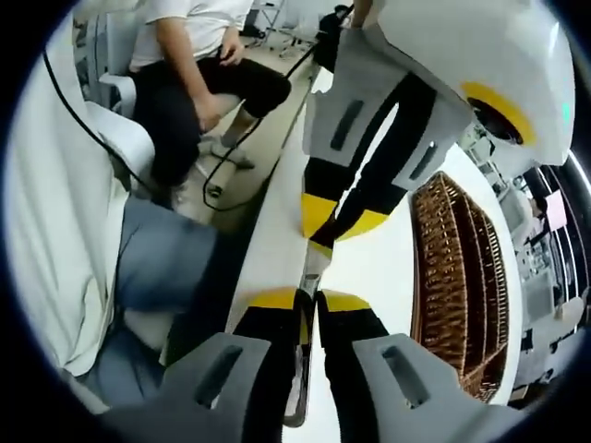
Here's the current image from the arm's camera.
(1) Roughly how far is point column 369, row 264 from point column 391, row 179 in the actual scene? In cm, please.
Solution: Approx. 8.9 centimetres.
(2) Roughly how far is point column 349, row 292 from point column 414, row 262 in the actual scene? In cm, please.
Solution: Approx. 8.8 centimetres.
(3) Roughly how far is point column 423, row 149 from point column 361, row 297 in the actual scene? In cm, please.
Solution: Approx. 11.8 centimetres.
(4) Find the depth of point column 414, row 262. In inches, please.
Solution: Approx. 7.0 inches.
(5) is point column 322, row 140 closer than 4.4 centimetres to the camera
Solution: No.
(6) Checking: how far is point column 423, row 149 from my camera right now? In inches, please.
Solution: Approx. 3.2 inches.
